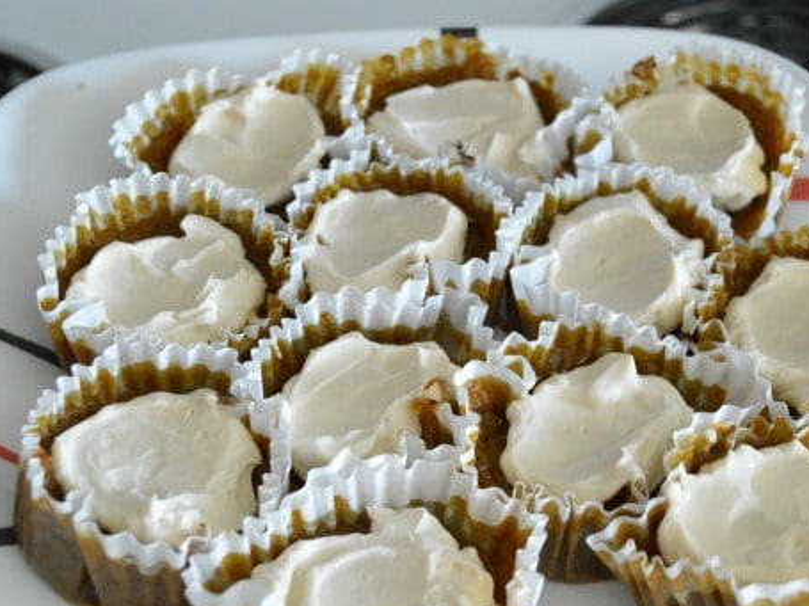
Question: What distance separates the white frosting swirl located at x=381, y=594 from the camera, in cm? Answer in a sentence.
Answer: The white frosting swirl located at x=381, y=594 lies at roughly 38 centimetres from the camera.

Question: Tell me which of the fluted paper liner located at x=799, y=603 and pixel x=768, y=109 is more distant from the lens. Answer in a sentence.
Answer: When the fluted paper liner located at x=799, y=603 and pixel x=768, y=109 are compared by camera distance, the farther is pixel x=768, y=109.

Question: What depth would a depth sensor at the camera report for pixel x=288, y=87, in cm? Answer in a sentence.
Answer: The image puts pixel x=288, y=87 at a depth of 51 centimetres.

